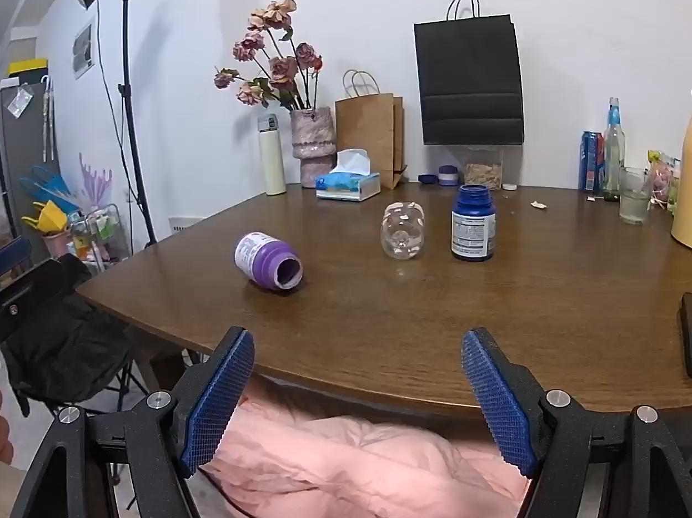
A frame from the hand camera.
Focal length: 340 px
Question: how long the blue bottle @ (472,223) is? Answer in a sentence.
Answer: The overall length of the blue bottle @ (472,223) works out to 10.7 centimeters.

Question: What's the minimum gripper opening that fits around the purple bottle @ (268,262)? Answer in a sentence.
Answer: A grasp on the purple bottle @ (268,262) requires a jaw opening of about 6.4 centimeters.

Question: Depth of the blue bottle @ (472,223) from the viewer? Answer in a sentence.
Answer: The blue bottle @ (472,223) appears at a camera distance of 44.4 centimeters.

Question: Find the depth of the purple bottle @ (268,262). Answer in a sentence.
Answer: Relative to the camera, the purple bottle @ (268,262) sits at a depth of 39.7 centimeters.

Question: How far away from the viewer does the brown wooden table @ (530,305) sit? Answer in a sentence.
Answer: In this image, the depth of the brown wooden table @ (530,305) is roughly 34.3 centimeters.

